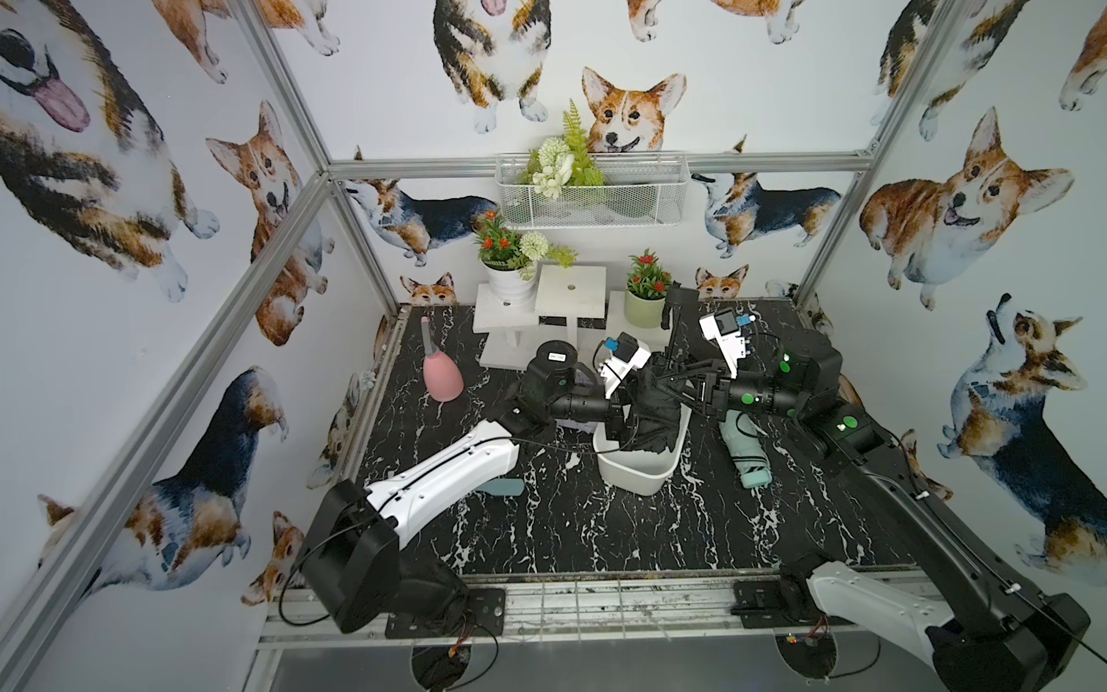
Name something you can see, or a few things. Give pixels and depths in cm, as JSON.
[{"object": "pink bulb squeeze bottle", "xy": [444, 381], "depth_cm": 99.8}, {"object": "white pot red flowers", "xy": [508, 263], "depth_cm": 90.5}, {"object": "green fern white flowers", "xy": [556, 164], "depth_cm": 80.7}]
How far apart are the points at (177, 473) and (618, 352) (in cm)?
62.6
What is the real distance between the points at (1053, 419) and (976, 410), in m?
0.116
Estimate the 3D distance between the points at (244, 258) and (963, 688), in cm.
110.3
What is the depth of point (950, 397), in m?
0.795
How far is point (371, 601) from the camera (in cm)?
43.2
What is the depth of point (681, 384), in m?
0.628
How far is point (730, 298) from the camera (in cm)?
128.1
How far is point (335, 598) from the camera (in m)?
0.423
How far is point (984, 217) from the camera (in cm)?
72.6
